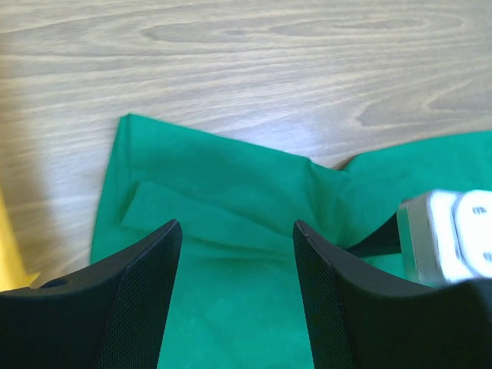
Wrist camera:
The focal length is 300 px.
jaw tip to the fabric at pixel 236,195 distance (cm) = 11.6
